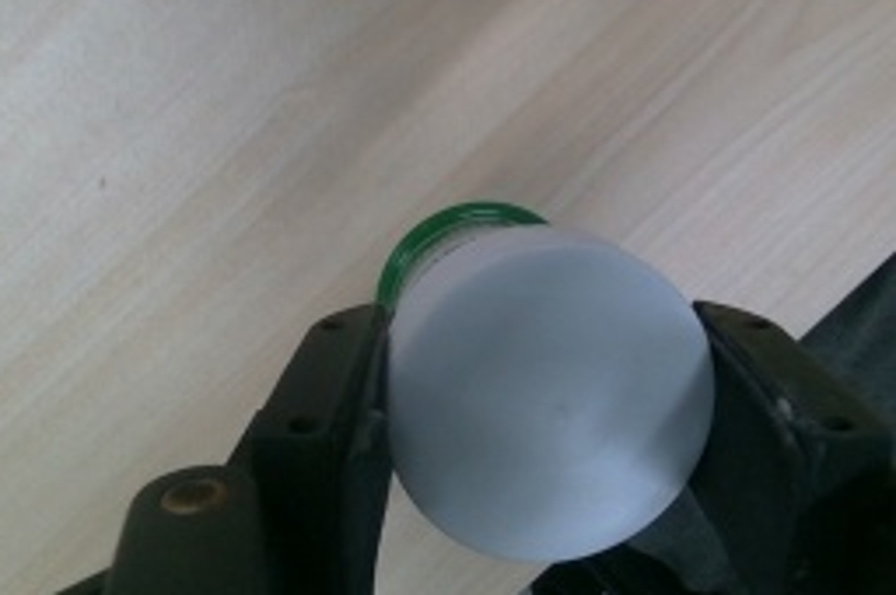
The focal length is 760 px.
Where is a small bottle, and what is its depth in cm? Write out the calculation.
Location: (551, 362)
Opposite edges: (390, 381), (712, 381)
Size in the image = 712 − 390 = 322 px
True size ≈ 3.7 cm
Depth = focal length × true size / size in the image = 760 × 3.7 / 322 = 8.7 cm
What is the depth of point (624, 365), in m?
0.083
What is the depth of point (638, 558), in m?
0.390
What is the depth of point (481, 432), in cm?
8.2
